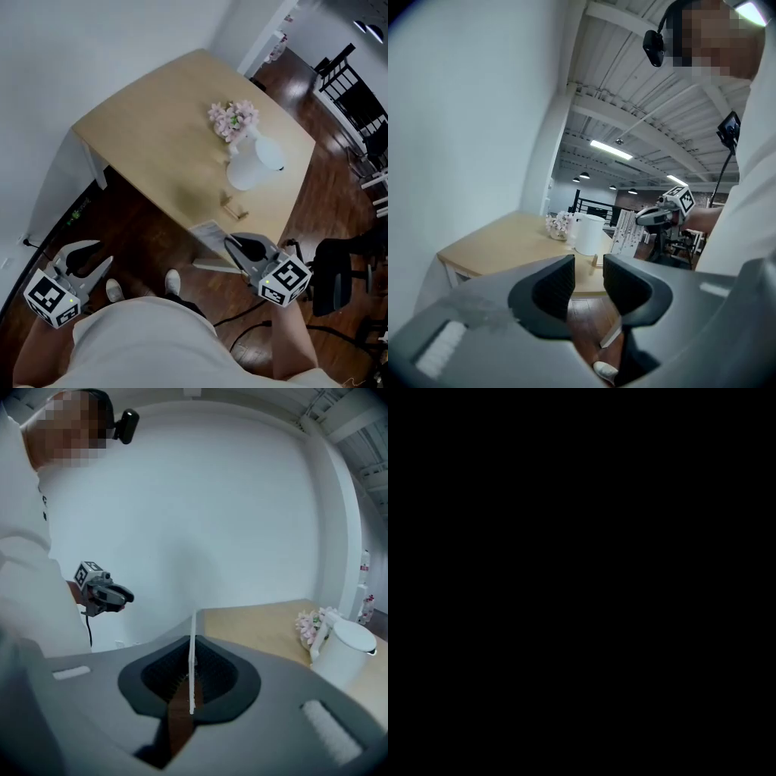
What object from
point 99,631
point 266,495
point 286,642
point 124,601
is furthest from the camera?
point 99,631

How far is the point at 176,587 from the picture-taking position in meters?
0.803

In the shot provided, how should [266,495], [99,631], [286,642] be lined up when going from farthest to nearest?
[99,631] > [266,495] > [286,642]

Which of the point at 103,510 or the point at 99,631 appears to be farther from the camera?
the point at 99,631

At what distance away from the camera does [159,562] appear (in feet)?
2.534

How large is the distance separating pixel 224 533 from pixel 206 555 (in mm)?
191

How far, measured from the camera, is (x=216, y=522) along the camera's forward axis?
696 mm

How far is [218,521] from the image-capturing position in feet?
2.280

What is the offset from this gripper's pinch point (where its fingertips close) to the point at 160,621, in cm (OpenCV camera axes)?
(-25.6, 26.8, 76.7)

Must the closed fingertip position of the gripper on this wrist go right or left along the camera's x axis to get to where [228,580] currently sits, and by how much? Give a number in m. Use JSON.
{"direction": "right", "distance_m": 0.246}

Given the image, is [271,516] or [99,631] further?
[99,631]

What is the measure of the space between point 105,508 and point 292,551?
1.536m

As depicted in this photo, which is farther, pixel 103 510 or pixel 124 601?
pixel 103 510

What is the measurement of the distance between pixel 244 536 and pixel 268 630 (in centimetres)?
59.4

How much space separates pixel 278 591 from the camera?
2.535 feet

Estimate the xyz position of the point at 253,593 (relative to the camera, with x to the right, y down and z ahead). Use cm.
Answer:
(43.5, 8.1, 78.2)

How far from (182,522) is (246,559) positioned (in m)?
0.502

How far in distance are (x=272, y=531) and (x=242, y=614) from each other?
0.622 m

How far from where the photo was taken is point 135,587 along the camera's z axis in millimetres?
820

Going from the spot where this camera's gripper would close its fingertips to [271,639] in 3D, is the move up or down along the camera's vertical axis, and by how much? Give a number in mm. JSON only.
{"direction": "down", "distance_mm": 228}

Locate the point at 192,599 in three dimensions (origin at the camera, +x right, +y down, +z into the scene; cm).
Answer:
(-1.3, 12.3, 81.5)

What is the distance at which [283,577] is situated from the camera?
29.54 inches

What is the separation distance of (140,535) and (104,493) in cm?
58.4

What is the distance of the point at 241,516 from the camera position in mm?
678

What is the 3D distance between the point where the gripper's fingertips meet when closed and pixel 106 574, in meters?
0.367

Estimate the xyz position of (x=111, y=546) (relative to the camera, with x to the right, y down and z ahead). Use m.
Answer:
(-0.654, -0.278, 0.764)

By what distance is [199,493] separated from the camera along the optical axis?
0.660 meters
